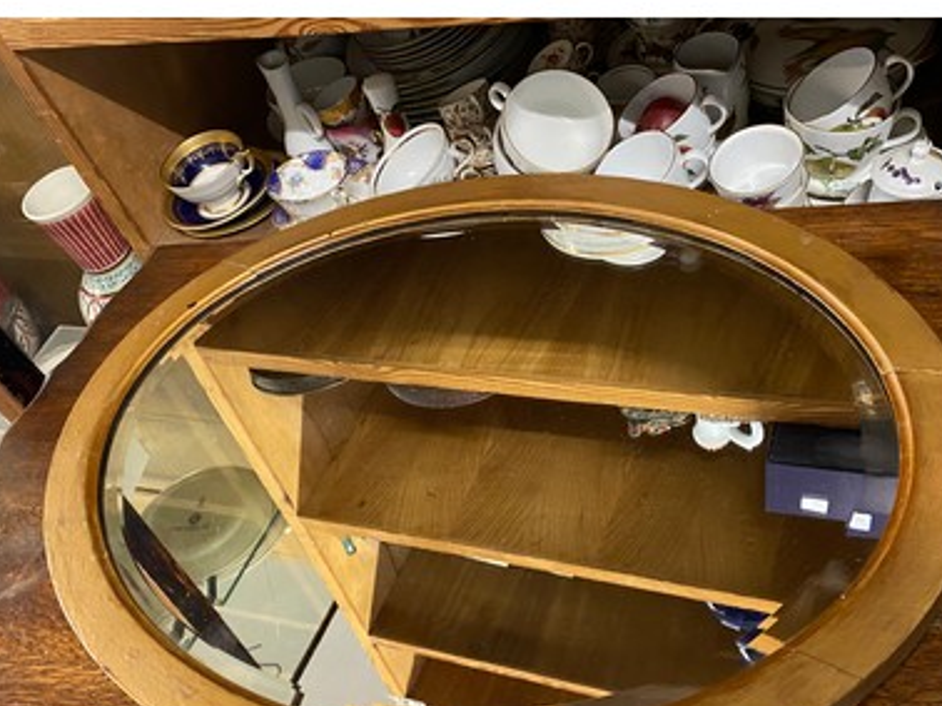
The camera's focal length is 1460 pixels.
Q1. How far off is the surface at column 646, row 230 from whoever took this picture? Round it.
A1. 102 cm.

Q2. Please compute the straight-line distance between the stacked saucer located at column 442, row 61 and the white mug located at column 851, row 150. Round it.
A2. 36 cm.

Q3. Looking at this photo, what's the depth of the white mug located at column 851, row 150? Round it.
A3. 114 cm.

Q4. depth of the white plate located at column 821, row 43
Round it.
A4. 119 cm.

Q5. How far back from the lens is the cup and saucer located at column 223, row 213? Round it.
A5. 130 cm.

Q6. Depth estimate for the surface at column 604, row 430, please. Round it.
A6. 98 cm.

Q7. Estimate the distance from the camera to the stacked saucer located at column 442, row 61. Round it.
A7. 125 cm.

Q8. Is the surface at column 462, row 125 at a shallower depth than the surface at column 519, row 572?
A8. No.

